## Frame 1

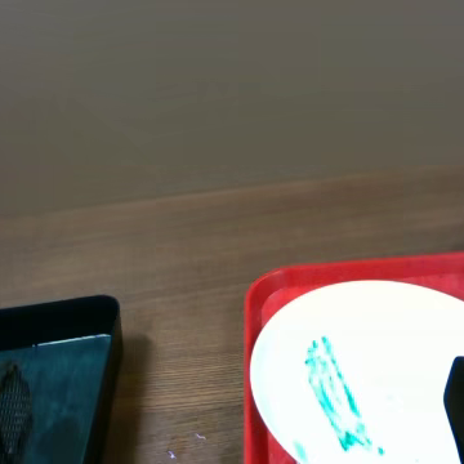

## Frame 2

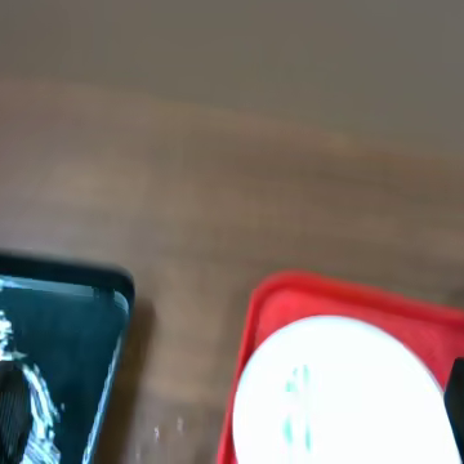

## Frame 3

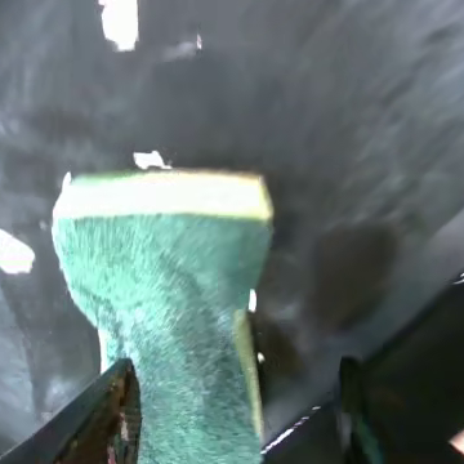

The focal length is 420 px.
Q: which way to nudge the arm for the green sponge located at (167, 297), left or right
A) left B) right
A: A)
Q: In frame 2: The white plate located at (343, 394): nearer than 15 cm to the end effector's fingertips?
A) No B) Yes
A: A)
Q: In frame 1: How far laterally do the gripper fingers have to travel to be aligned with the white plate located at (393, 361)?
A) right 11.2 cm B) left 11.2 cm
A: A)
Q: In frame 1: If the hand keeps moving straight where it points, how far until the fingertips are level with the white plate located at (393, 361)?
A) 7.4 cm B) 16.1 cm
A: B)
